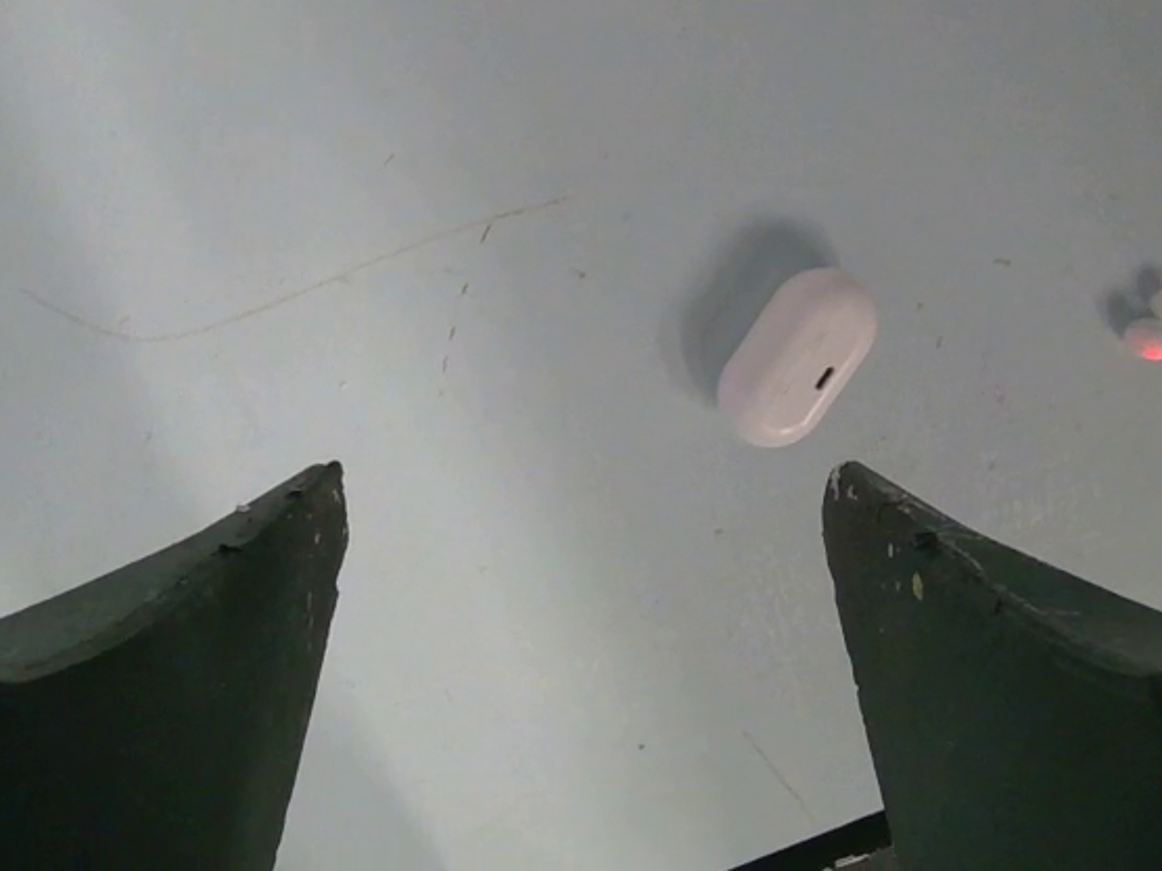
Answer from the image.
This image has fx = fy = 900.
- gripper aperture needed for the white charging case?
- About 38 millimeters
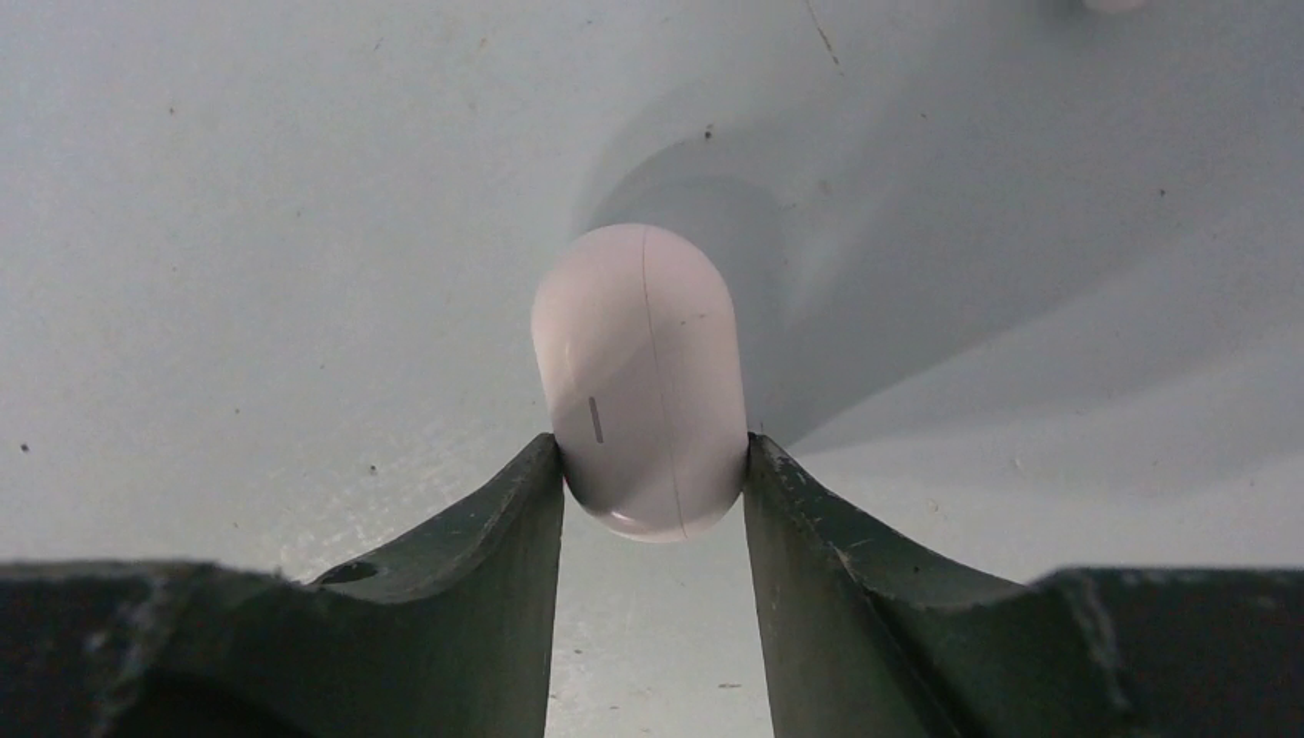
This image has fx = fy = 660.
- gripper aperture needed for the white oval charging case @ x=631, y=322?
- About 38 millimeters
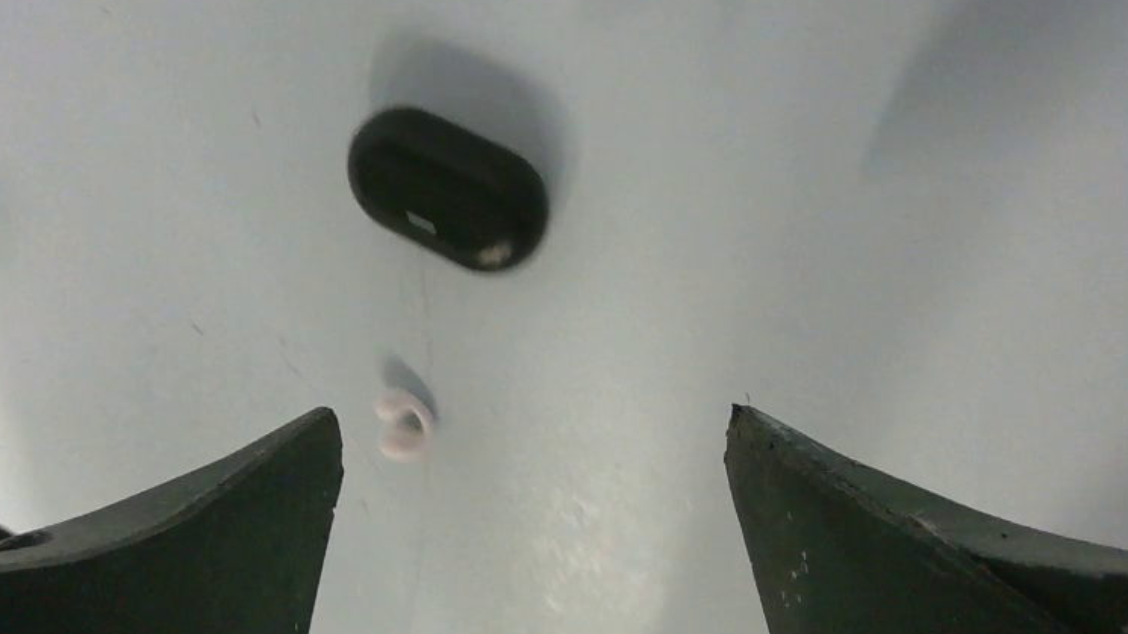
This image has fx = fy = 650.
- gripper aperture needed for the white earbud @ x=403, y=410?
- About 20 millimeters
